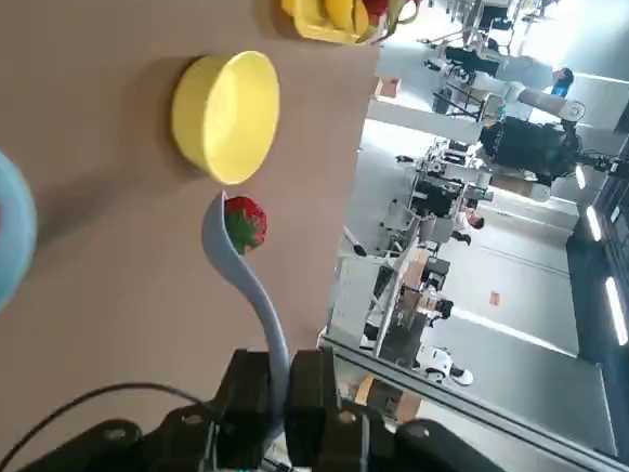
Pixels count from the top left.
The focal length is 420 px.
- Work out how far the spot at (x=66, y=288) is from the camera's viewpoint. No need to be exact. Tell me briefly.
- It's about 0.3 meters away.
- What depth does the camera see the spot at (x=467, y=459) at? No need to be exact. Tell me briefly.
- I'd estimate 0.1 meters.
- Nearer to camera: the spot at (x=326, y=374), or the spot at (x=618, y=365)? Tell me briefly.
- The spot at (x=326, y=374) is the nearer one.
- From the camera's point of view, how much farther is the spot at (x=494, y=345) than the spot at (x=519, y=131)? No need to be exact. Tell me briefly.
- By about 3.5 meters.
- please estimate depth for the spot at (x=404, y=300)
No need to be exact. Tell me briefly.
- 2.8 meters.
